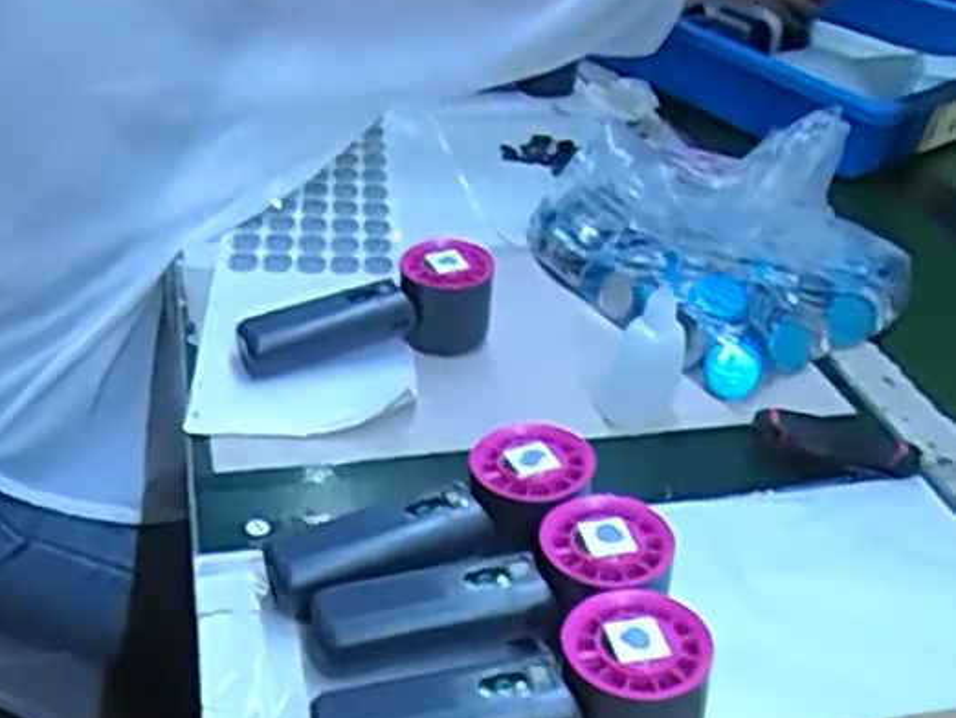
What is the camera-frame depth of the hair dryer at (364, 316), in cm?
65.5
